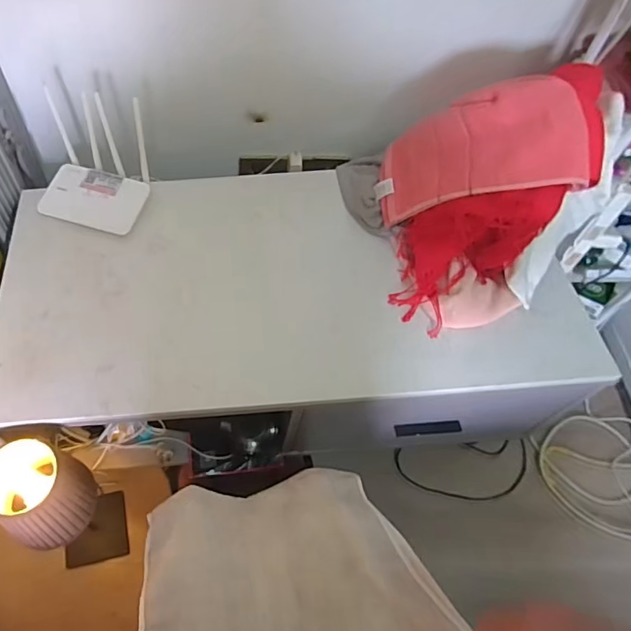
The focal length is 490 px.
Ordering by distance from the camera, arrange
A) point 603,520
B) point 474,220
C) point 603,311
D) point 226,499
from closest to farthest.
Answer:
point 226,499
point 474,220
point 603,520
point 603,311

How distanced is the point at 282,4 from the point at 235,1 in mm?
95

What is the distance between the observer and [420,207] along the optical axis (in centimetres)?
87.0

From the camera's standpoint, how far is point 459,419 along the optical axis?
971mm

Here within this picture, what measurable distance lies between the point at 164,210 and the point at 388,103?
21.21 inches

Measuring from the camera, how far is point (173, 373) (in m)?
0.75

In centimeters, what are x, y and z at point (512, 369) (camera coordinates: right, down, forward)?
(30.1, 8.6, 86.5)

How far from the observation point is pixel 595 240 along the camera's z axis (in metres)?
0.98

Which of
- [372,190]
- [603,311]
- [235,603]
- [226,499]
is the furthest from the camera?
[603,311]

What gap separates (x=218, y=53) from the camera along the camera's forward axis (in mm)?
995

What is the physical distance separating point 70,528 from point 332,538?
0.40 meters

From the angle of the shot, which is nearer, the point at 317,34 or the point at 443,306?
the point at 443,306

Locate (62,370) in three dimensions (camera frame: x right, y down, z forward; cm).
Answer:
(-40.6, 8.9, 72.0)

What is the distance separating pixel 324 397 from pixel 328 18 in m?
0.78

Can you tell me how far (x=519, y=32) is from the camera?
0.98m

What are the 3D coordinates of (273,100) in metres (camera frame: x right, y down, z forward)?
(-0.102, -0.478, 1.075)

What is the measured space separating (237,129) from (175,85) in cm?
16.8

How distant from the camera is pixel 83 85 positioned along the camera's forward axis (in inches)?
35.94

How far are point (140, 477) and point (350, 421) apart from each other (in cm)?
48.9

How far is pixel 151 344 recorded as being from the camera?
0.77 meters

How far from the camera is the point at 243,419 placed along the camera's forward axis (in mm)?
938

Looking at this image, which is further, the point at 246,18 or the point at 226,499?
the point at 246,18

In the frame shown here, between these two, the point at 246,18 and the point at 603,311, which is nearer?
the point at 246,18
